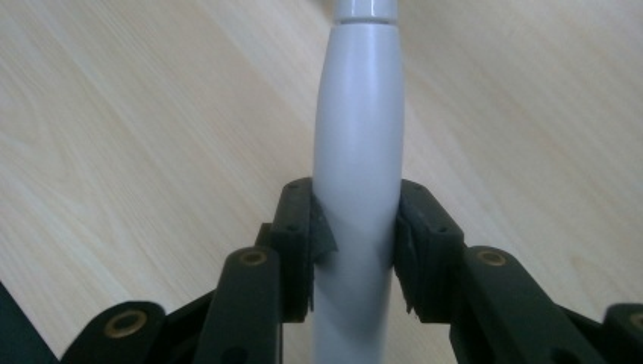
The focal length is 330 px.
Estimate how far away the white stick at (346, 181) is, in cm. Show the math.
Real size ≈ 2.4 cm
Endpoints: (313, 180), (399, 184)
Apparent size = sqrt((399 - 313)^2 + (184 - 180)^2) = 86 px
Distance = focal length * real size / apparent size = 330 * 2.4 / 86 = 9.2 cm
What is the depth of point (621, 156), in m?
0.198
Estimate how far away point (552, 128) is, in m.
0.201
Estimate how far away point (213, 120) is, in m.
0.204
